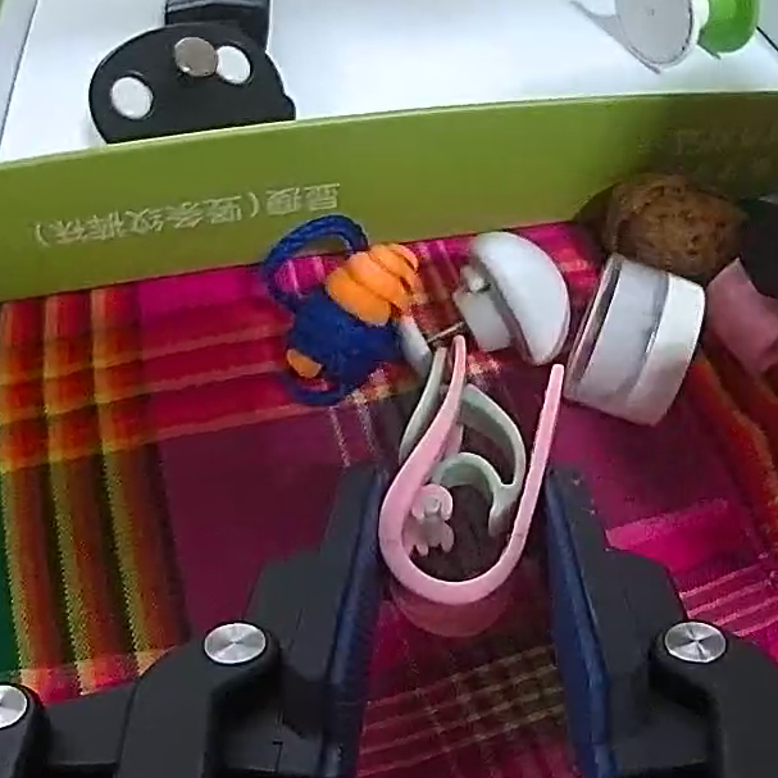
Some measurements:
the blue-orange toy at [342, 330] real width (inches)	0.9
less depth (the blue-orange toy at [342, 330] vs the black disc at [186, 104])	blue-orange toy
